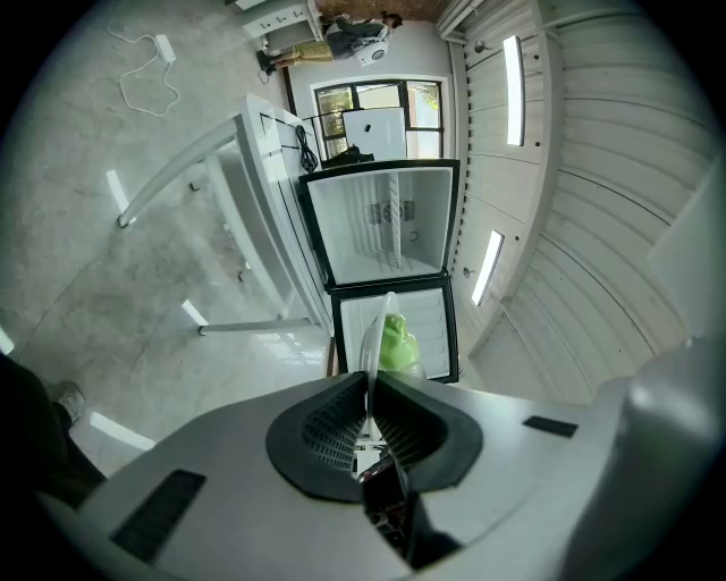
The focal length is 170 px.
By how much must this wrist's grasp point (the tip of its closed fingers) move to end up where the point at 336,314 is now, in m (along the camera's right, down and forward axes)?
(-0.111, 0.039, 0.496)

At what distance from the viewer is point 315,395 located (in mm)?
75

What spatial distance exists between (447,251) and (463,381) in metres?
3.55

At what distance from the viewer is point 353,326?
1.986 feet

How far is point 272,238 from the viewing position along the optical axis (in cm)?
42.0

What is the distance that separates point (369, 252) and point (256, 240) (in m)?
0.49

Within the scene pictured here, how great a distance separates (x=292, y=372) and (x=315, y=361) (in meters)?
0.62

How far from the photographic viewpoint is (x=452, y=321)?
61.3cm

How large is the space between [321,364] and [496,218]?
3.45 m

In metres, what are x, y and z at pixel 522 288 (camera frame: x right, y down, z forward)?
(2.160, -0.006, 1.862)

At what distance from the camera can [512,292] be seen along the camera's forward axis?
2011 mm

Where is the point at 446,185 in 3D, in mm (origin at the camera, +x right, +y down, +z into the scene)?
(254, -324, 457)

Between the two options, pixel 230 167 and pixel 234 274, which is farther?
pixel 234 274

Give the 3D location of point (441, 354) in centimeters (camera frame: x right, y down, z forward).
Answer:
(29.7, 25.3, 60.5)

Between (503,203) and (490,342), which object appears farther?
(490,342)

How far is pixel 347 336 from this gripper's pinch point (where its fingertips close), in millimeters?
508

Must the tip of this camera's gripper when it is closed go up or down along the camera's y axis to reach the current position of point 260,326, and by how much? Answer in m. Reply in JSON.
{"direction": "down", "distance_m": 0.116}

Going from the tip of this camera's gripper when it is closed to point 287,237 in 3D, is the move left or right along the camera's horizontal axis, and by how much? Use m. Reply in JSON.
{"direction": "left", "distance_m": 0.212}

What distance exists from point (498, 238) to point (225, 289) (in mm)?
2763

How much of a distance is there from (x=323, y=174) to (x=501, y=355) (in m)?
3.41

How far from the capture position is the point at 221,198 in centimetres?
39.4

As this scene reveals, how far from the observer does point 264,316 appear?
132.8 centimetres

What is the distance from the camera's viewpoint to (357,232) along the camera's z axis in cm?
75.9

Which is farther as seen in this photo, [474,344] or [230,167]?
[474,344]

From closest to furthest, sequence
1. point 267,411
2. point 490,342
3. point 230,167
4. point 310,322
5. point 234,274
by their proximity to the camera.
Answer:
point 267,411
point 230,167
point 310,322
point 234,274
point 490,342

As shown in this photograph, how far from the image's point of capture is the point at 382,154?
7.475ft

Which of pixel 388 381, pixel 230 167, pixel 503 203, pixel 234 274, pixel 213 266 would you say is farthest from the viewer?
pixel 503 203
